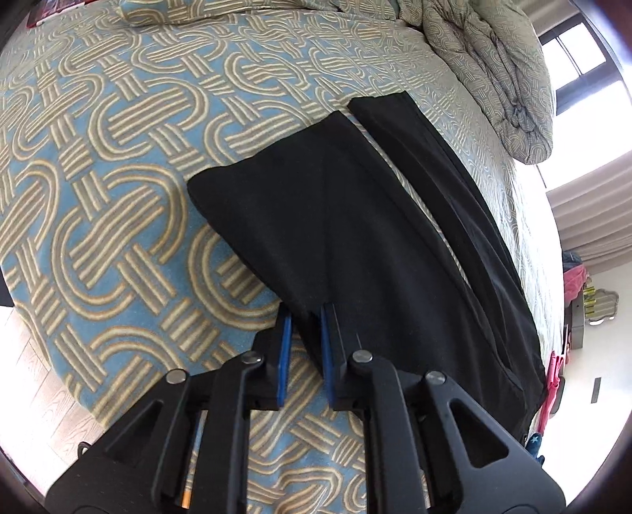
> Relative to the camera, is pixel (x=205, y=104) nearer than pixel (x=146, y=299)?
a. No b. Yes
a
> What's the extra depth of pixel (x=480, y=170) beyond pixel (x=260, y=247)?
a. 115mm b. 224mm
b
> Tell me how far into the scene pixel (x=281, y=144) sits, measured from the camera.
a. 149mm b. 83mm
a
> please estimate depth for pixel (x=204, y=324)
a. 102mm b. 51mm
a
